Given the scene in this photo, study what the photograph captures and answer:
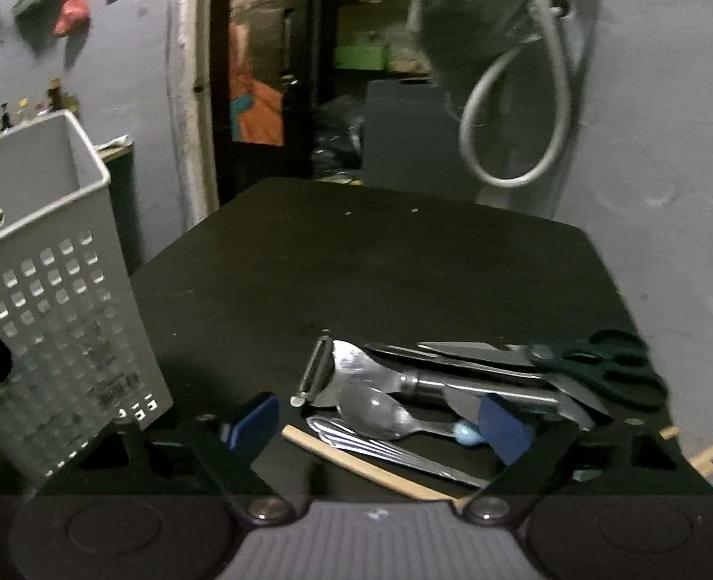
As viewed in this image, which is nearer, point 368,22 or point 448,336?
point 448,336

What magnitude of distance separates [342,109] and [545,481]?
1828mm

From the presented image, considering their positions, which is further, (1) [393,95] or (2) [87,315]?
(1) [393,95]

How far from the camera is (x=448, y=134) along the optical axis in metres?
0.975

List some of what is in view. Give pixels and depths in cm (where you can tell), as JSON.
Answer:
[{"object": "wooden stick", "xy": [363, 466], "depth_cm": 17.5}, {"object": "basket", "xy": [53, 299]}]

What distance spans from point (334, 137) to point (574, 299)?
5.054 feet

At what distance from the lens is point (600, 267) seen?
36.7 centimetres

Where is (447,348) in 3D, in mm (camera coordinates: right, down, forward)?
(61, 39, 247)

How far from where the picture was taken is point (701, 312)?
18.1 cm

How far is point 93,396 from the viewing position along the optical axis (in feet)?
0.519

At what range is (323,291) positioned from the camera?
12.24 inches

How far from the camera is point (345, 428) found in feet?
0.649

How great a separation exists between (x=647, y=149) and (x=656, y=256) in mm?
118

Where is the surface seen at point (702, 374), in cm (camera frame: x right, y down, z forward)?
(22.8, 5.3, 16.7)

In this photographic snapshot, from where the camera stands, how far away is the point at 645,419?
19.3 centimetres

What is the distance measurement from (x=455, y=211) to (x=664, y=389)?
1.072 ft

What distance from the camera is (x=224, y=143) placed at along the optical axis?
0.943m

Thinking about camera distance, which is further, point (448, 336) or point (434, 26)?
point (434, 26)
